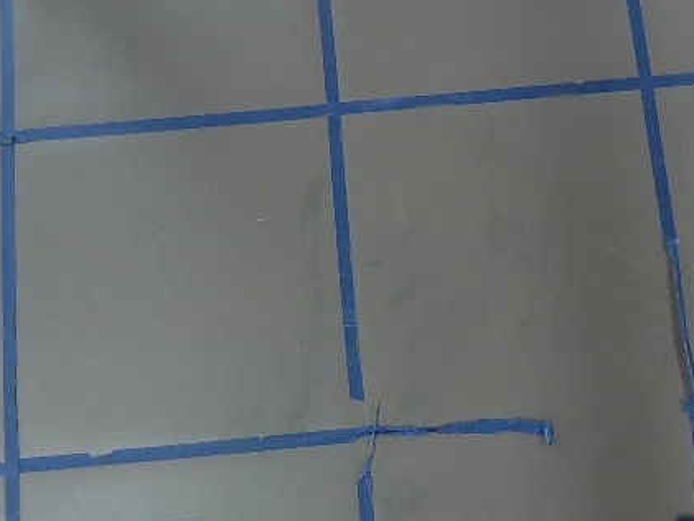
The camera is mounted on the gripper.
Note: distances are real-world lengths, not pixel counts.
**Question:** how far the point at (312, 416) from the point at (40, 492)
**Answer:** About 20 cm

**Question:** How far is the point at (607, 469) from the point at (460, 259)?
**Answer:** About 18 cm

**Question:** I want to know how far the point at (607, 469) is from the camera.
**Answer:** About 53 cm

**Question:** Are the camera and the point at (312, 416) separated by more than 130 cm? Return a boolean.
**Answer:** False

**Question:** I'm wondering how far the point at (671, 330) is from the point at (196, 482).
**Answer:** About 35 cm

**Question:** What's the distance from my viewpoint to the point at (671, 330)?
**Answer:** About 54 cm

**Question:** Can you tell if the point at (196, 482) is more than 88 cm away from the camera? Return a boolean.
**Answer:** False

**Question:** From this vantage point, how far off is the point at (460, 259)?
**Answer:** About 55 cm

